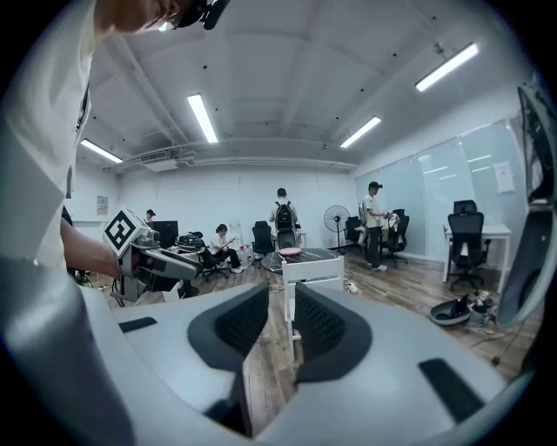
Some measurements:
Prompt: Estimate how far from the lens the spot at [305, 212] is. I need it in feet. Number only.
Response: 12.5

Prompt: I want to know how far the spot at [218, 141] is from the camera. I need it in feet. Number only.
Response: 7.4

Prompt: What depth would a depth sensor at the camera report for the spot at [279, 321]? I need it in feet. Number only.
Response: 4.0

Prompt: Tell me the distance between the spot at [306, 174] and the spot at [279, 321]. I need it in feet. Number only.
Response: 12.3

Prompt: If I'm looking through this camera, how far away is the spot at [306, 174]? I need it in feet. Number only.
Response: 12.8

